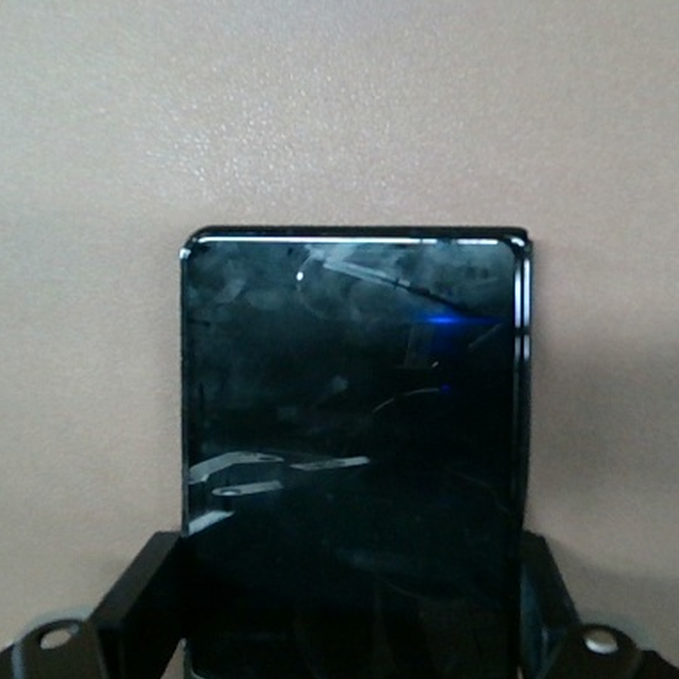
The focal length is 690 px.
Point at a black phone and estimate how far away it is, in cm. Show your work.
Location: (357, 355)
Opposite edges: (184, 482), (524, 482)
Size in the image = 524 - 184 = 340 px
Physical size: about 7.1 cm
Distance from the camera = focal length * physical size / size in the image = 690 * 7.1 / 340 = 14.4 cm
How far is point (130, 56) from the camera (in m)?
0.153
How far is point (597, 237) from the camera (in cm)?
14.6
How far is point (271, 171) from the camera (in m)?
0.151
